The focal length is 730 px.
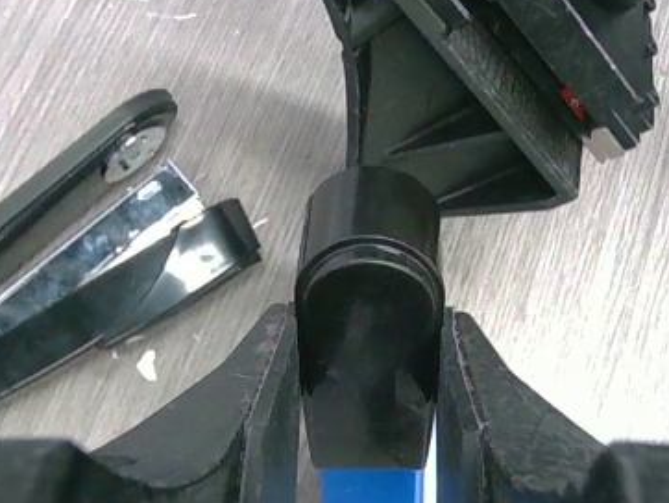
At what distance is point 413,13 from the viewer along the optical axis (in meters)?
0.143

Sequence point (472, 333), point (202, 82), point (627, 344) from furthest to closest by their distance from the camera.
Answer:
point (202, 82)
point (627, 344)
point (472, 333)

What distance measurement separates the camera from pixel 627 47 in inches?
5.92

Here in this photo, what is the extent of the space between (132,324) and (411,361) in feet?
0.442

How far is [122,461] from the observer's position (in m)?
0.072

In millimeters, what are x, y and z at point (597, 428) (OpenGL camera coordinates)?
(97, -65, -262)

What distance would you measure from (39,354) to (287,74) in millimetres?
141

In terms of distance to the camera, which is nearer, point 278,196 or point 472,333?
point 472,333

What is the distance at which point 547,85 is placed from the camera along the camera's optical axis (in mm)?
160

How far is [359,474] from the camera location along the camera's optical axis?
16.4 centimetres

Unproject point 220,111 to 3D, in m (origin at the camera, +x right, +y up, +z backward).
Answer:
(-0.045, 0.056, -0.291)

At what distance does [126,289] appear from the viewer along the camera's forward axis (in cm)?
24.5

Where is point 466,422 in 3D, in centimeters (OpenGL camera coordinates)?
(1.6, -2.1, -8.8)

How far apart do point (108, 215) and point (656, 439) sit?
0.698 ft

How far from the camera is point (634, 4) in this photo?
148mm

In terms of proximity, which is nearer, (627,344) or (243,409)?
(243,409)

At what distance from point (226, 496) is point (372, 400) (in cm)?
7.4

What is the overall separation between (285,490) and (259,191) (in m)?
0.181

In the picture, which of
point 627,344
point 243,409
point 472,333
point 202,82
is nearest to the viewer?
point 243,409

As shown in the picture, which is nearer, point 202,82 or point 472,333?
point 472,333

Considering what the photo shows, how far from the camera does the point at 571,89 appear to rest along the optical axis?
15.6cm

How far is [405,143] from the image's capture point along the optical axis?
0.192 m

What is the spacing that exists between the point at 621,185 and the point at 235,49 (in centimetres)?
16.7
